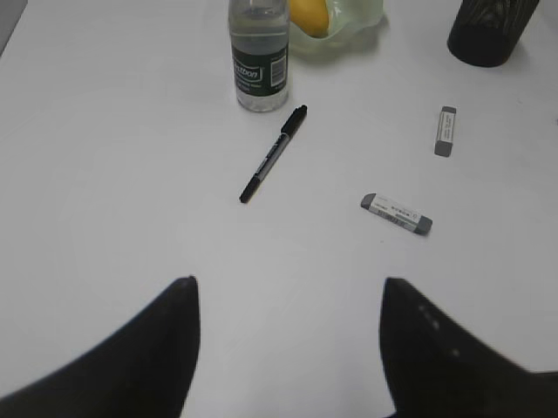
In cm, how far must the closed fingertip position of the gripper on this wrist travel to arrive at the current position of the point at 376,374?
23.5

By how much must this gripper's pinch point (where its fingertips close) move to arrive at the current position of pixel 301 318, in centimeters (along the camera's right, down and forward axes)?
(1.5, 6.5, 22.5)

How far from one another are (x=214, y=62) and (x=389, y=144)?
0.236 m

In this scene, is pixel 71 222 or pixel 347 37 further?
pixel 347 37

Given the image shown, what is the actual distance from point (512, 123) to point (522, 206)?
0.113 m

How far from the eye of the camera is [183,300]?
0.337ft

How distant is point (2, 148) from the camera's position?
0.442 m

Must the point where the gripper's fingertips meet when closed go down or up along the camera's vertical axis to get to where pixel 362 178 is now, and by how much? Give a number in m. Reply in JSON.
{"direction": "up", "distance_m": 0.051}

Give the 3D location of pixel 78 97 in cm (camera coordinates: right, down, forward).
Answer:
(-22.6, -10.8, 48.7)

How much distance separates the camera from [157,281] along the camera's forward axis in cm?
36.0

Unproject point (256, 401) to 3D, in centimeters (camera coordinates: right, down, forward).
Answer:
(-1.6, 14.9, 30.9)

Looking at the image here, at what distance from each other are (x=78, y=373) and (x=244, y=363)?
269 millimetres

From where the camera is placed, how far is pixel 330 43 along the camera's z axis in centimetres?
51.8

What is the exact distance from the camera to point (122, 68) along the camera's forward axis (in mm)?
518

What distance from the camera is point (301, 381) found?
317 mm

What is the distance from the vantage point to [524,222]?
40.1 cm

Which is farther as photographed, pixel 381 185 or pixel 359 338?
pixel 381 185

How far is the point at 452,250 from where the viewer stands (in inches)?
15.05

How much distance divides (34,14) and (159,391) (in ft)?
2.102

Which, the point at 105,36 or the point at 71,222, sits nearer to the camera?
the point at 71,222

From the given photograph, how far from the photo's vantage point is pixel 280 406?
1.009ft

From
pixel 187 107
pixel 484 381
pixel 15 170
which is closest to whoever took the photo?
pixel 484 381

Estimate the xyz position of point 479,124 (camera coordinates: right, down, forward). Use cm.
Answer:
(22.0, -7.6, 47.3)

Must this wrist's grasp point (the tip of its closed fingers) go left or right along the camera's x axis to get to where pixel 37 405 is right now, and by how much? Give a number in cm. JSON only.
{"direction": "left", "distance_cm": 3.8}

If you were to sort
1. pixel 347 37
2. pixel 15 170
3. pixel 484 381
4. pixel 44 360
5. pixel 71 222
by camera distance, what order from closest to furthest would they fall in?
1. pixel 484 381
2. pixel 44 360
3. pixel 71 222
4. pixel 15 170
5. pixel 347 37

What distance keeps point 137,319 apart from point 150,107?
1.383 feet

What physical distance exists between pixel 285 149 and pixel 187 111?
0.396 feet
